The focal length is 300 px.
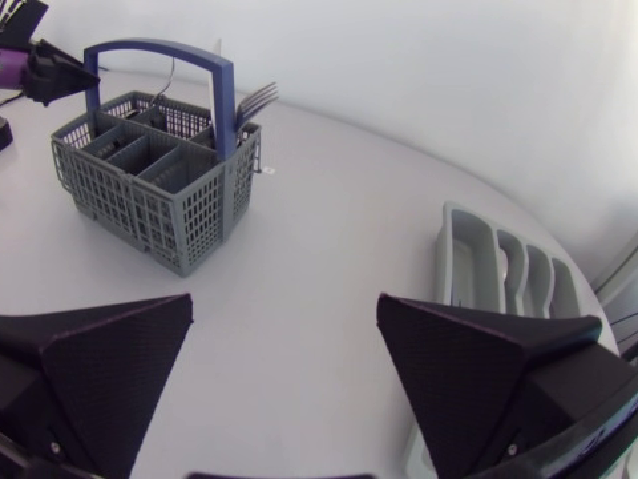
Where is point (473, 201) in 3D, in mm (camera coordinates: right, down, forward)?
(312, -71, 548)

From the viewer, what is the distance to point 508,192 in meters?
0.642

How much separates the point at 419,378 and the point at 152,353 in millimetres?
75

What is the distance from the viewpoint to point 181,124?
32.9 cm

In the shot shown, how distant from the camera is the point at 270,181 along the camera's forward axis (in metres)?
0.441

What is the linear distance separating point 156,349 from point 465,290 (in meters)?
0.398

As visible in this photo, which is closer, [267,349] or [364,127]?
[267,349]

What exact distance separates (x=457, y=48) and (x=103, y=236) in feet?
2.253

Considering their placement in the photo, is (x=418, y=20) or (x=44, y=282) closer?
(x=44, y=282)

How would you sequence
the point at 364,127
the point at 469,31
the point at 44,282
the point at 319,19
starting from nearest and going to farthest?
the point at 44,282, the point at 469,31, the point at 319,19, the point at 364,127

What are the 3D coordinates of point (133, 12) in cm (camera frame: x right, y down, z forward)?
(-49.6, -62.7, 53.8)

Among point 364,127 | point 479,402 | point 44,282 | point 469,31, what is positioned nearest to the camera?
point 479,402

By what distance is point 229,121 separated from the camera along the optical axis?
0.783 ft

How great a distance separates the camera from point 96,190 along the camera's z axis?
25.8cm

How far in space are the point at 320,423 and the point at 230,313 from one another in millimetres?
139

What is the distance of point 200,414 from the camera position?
0.213 metres

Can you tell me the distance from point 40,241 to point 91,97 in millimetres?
197

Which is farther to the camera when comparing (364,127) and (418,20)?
(364,127)

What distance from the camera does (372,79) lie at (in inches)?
22.41

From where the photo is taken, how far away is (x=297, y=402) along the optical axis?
0.798ft

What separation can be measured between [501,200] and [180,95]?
0.775 m

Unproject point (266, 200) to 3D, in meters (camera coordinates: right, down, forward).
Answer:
(-0.072, -0.054, 0.411)

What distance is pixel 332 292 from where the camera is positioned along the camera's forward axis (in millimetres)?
335
